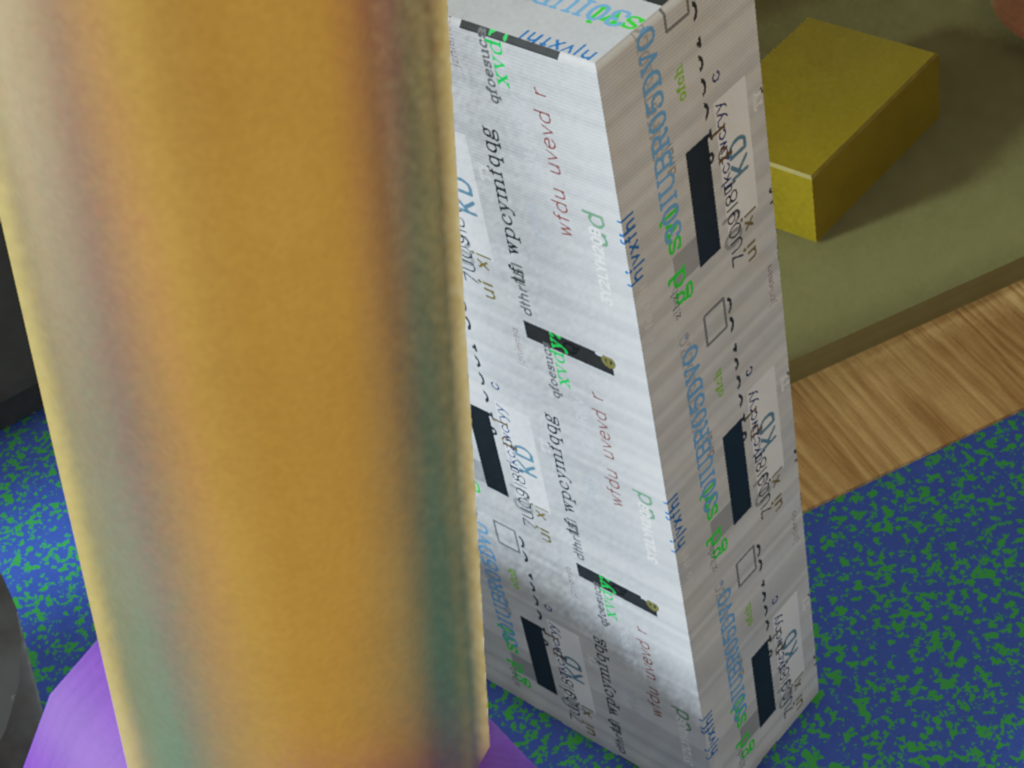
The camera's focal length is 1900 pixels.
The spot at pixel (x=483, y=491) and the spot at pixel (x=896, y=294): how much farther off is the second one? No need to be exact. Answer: 0.11 m
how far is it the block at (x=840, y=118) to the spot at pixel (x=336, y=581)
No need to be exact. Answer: 0.35 m
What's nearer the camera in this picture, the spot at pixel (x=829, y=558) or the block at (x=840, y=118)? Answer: the spot at pixel (x=829, y=558)
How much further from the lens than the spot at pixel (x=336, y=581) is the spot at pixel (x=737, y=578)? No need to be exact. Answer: 0.18 m
